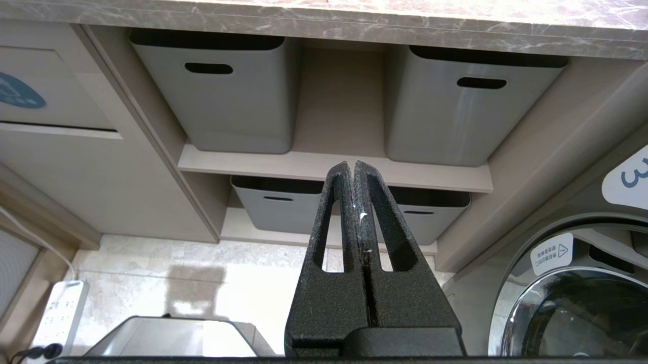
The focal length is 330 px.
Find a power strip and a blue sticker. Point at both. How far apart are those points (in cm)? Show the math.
Power strip: pixel (64, 309), depth: about 98.4 cm
Blue sticker: pixel (18, 95), depth: about 57.7 cm
Offset in the image plane: about 58.6 cm
Depth offset = 98.4 - 57.7 = 40.7 cm
Distance = sqrt(offset in the image plane^2 + depth offset^2) = sqrt(58.6^2 + 40.7^2) = 71.3 cm
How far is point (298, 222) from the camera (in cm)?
102.4
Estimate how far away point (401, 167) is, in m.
0.771
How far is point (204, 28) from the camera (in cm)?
39.0
